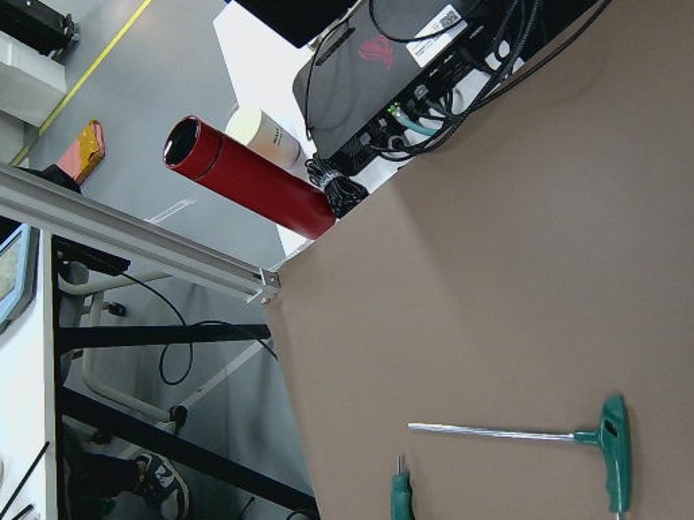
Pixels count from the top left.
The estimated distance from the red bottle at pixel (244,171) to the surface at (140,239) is 15 centimetres.
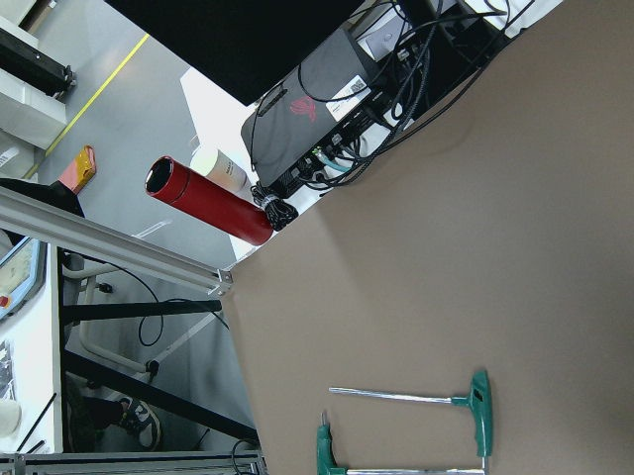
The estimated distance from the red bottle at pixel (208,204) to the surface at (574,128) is 49 centimetres.
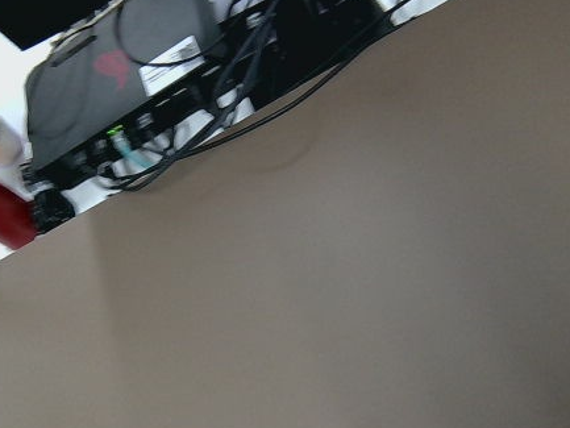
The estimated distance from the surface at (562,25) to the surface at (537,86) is 6 centimetres.
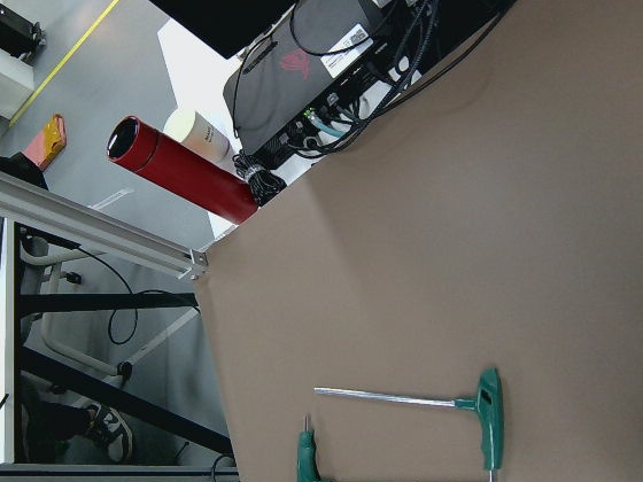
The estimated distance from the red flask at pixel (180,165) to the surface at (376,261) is 29 centimetres.
